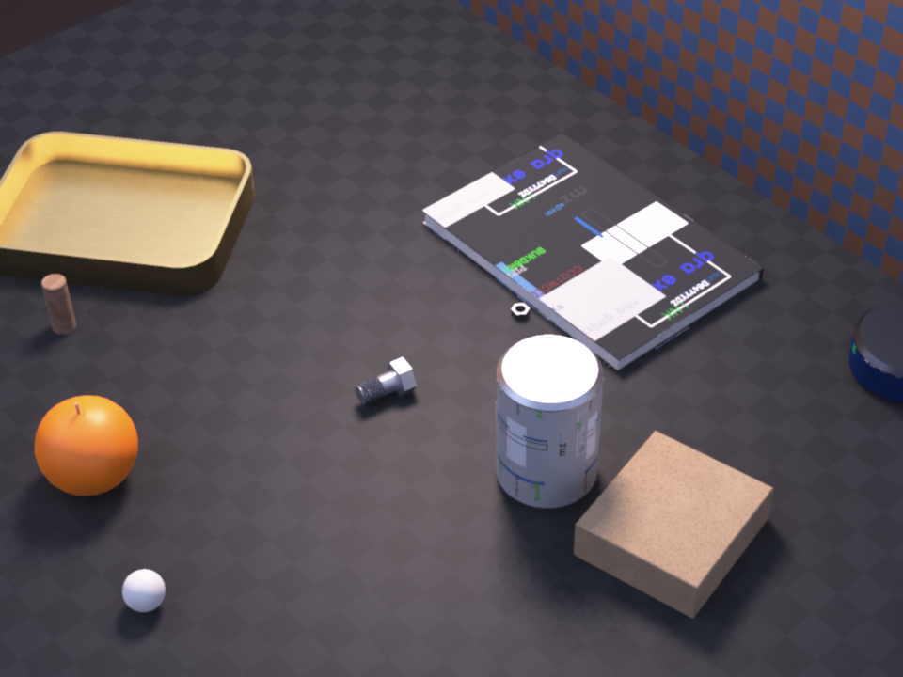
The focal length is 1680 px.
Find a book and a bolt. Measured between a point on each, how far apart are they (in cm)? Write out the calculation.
Book: at (593, 250), depth ≈ 139.2 cm
Bolt: at (388, 382), depth ≈ 128.0 cm
Offset in the image plane ≈ 19.7 cm
Depth offset = 139.2 − 128.0 = 11.2 cm
Straight-line distance = √(offset in the image plane² + depth offset²) = √(19.7² + 11.2²) = 22.7 cm
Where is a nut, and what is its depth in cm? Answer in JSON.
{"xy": [520, 314], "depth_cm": 135.0}
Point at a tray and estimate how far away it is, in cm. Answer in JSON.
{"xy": [122, 212], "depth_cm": 145.6}
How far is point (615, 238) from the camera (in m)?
1.40
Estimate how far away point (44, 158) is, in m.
1.50
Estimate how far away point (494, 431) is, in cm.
126.7
